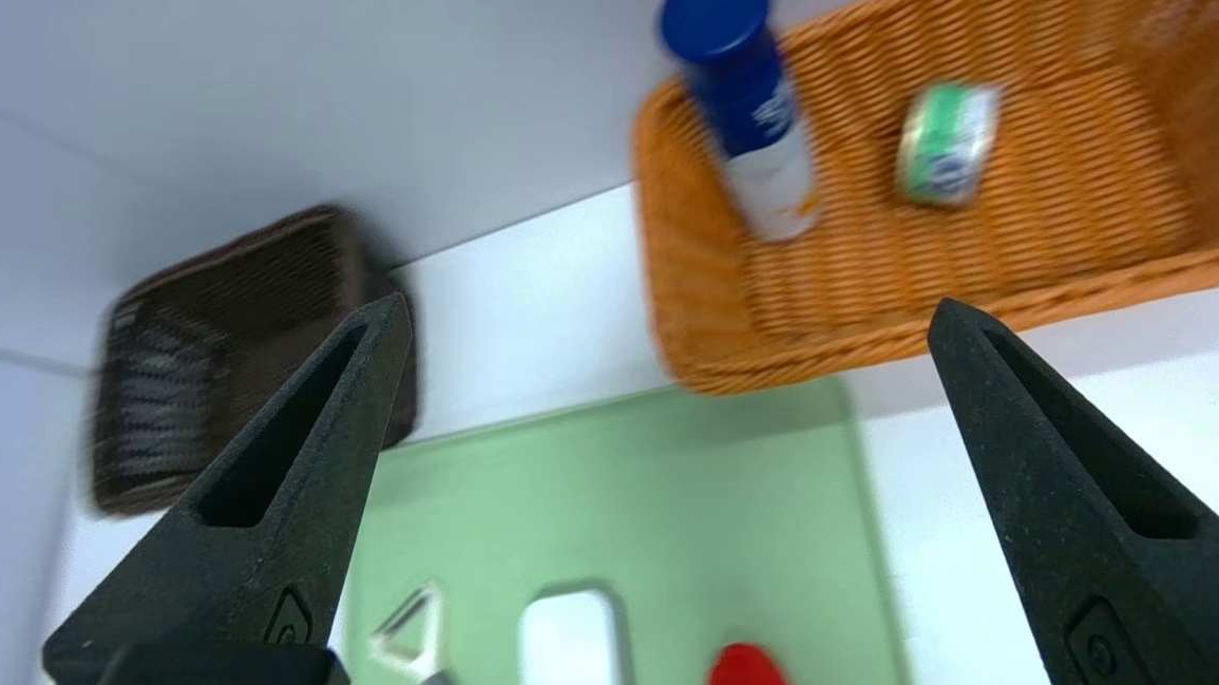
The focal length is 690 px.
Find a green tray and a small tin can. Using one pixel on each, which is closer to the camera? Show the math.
Green tray: at (679, 497), depth ≈ 42.3 cm
Small tin can: at (955, 110), depth ≈ 34.4 cm
Comparison: 34.4 < 42.3
Answer: small tin can
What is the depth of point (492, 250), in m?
0.56
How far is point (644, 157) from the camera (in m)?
0.41
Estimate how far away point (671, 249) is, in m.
0.39
